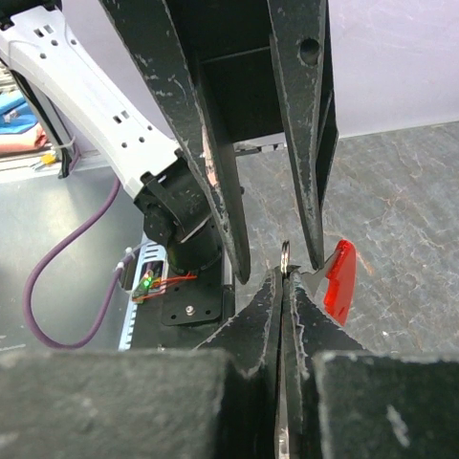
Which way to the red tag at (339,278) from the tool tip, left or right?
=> Right
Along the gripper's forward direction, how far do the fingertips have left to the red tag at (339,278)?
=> 0.9 inches
